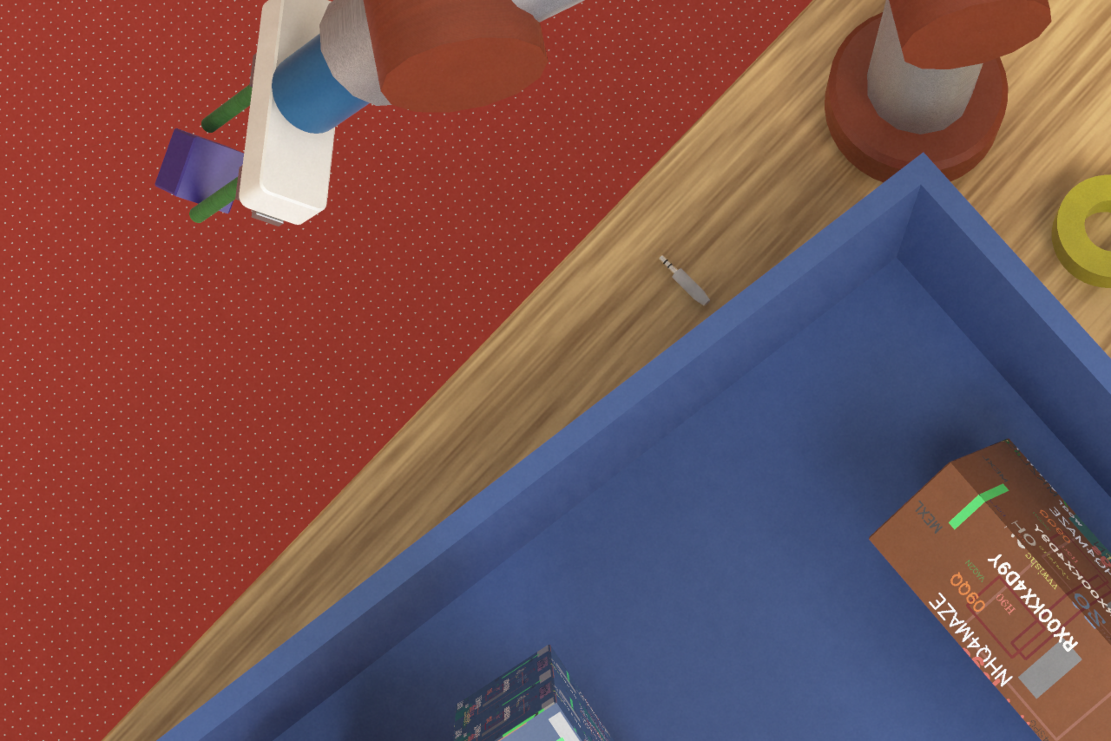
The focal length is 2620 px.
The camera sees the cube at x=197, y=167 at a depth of 144 centimetres.
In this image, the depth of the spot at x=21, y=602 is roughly 244 centimetres.
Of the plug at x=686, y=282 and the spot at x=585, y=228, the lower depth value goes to the plug at x=686, y=282.
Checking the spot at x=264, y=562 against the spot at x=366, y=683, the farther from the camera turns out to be the spot at x=264, y=562.
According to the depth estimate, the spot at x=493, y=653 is 148 centimetres from the camera.
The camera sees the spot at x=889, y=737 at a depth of 146 centimetres.
